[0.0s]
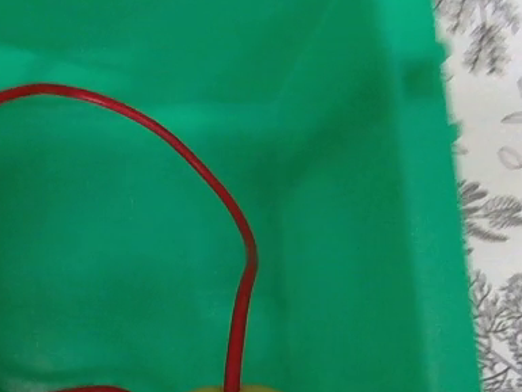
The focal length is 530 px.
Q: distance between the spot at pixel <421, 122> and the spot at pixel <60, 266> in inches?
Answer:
Approx. 4.0 inches
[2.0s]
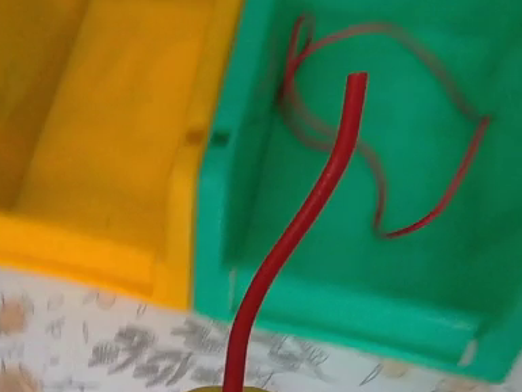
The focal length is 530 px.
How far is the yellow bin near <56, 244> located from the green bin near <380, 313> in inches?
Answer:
Approx. 5.2 inches
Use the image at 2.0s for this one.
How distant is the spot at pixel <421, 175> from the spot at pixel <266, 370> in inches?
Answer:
Approx. 4.6 inches
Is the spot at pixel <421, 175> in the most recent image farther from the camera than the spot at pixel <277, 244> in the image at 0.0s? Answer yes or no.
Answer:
Yes
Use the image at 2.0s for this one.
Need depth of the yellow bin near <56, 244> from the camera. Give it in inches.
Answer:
Approx. 8.4 inches
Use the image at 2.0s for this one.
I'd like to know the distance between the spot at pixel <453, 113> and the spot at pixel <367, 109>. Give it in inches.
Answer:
Approx. 1.6 inches
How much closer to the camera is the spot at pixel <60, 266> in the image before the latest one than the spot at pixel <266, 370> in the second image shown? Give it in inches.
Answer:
3.6 inches
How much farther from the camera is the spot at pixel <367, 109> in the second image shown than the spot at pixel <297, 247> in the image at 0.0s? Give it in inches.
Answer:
5.0 inches
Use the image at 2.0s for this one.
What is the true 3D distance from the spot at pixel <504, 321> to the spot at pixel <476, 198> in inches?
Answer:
Approx. 2.9 inches
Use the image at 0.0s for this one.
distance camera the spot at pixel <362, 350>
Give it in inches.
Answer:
Approx. 4.0 inches
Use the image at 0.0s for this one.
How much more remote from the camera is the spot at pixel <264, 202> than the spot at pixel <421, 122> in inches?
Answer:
Approx. 2.7 inches
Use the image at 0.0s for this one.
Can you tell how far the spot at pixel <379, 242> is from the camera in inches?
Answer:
Approx. 3.7 inches
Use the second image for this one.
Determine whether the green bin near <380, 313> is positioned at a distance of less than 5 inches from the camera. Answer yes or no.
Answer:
No
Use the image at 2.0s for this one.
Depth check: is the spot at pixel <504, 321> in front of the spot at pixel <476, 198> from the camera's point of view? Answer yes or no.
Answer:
Yes
